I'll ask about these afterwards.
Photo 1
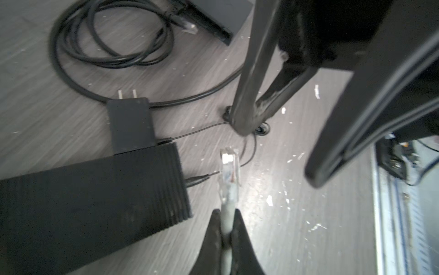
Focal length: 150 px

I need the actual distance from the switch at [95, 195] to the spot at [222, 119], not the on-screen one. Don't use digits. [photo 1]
Fifteen centimetres
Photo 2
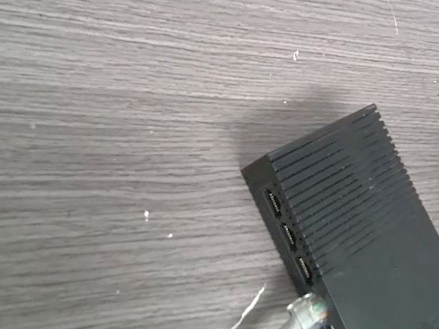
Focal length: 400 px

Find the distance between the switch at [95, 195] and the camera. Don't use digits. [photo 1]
Eleven centimetres
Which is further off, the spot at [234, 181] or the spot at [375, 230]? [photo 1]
The spot at [375, 230]
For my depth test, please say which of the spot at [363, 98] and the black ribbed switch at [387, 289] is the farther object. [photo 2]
The spot at [363, 98]
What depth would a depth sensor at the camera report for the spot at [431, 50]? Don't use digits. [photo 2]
Twenty-five centimetres
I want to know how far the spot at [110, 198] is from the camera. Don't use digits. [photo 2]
Sixteen centimetres
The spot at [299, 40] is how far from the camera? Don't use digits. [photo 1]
Eight centimetres
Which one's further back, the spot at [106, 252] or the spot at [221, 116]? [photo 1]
The spot at [221, 116]
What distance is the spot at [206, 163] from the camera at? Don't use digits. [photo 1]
Eighteen centimetres
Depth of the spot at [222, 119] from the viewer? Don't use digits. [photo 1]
Twenty-one centimetres
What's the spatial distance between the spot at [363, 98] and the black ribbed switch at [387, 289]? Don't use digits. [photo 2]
Ten centimetres
